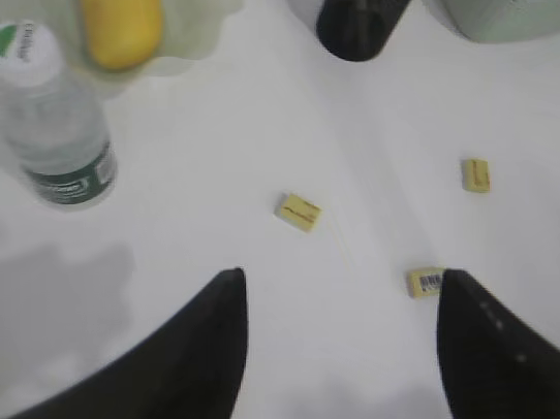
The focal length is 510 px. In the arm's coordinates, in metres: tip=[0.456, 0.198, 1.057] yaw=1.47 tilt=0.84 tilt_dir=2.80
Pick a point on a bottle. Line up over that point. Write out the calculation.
Bottle: pixel (54, 127)
Where the gripper would land: (229, 374)
Error right in the picture ≈ -0.122 m
Error up in the picture ≈ 0.124 m
Picture right, in the arm's axes = (cos(yaw), sin(yaw)) = (cos(1.47), sin(1.47)) = (0.101, 0.995)
Picture up, in the arm's axes = (-sin(yaw), cos(yaw)) = (-0.995, 0.101)
Move = error right * picture right + error up * picture up = -0.122 * (0.101, 0.995) + 0.124 * (-0.995, 0.101) = (-0.136, -0.109) m
Goal = tip + move = (0.456, 0.198) + (-0.136, -0.109) = (0.320, 0.089) m
Length of the move = sqrt((-0.136)^2 + (-0.109)^2) = 0.174 m
Lined up before the move (within 0.02 m)? 0.174 >= 0.02, so no
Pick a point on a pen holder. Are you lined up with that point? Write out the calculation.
Pen holder: pixel (359, 15)
Where the gripper would land: (229, 374)
Error right in the picture ≈ 0.083 m
Error up in the picture ≈ 0.308 m
Picture right, in the arm's axes = (cos(yaw), sin(yaw)) = (cos(1.47), sin(1.47)) = (0.101, 0.995)
Picture up, in the arm's axes = (-sin(yaw), cos(yaw)) = (-0.995, 0.101)
Move = error right * picture right + error up * picture up = 0.083 * (0.101, 0.995) + 0.308 * (-0.995, 0.101) = (-0.298, 0.114) m
Goal = tip + move = (0.456, 0.198) + (-0.298, 0.114) = (0.158, 0.312) m
Length of the move = sqrt((-0.298)^2 + 0.114^2) = 0.319 m
Lined up (within 0.02 m)? 0.319 >= 0.02, so no
